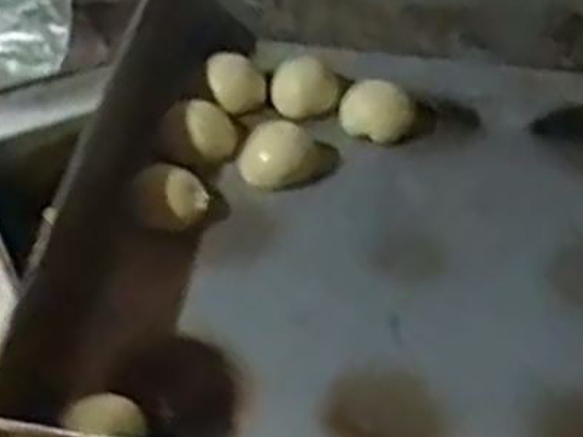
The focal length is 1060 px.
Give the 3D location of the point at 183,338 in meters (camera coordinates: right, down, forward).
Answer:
(-0.066, 0.073, 0.647)

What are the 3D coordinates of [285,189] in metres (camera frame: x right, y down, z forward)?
(-0.004, -0.020, 0.731)

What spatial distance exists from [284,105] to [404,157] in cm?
10.2

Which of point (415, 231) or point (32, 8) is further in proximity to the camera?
point (32, 8)

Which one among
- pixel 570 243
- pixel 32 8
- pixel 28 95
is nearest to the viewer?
pixel 570 243

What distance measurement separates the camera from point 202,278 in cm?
67.7

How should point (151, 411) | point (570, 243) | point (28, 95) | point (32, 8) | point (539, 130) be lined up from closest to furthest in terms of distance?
point (151, 411)
point (570, 243)
point (539, 130)
point (28, 95)
point (32, 8)

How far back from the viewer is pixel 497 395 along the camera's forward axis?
1.976 ft

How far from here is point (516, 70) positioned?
31.25 inches

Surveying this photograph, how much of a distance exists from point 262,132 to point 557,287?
23.3cm

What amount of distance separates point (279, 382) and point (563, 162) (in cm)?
26.5

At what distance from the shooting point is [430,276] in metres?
0.665

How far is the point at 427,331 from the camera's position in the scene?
0.631 meters

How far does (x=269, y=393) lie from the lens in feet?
2.042

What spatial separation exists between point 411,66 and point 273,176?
0.154m

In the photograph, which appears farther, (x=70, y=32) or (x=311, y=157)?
(x=70, y=32)

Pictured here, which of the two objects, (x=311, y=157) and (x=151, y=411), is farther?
(x=311, y=157)

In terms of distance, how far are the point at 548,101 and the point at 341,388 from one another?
297 mm

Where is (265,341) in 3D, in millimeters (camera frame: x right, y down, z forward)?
(-16, 75, 644)

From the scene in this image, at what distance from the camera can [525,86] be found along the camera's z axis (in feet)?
2.596

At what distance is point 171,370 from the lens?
0.631 m

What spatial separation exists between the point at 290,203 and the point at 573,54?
0.265 m

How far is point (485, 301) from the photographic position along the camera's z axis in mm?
643
